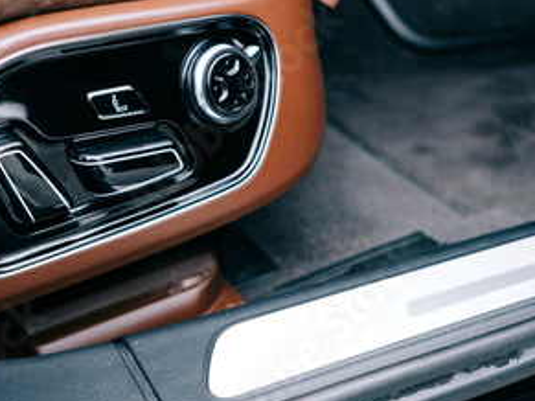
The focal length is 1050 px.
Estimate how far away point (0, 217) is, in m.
0.485
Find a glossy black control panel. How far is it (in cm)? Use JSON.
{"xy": [92, 142], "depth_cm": 50.2}
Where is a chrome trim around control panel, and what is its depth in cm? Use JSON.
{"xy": [151, 219], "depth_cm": 52.8}
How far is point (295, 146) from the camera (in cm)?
56.9
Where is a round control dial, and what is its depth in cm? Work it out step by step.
Location: (223, 81)
Edges: (210, 45), (236, 124)
Size in pixels = sqrt((236 - 210)**2 + (124 - 45)**2) = 83 px
Real size ~ 4.2 cm
Distance = focal length * real size / size in pixels = 1050 * 4.2 / 83 = 53.1 cm
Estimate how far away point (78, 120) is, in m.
0.493
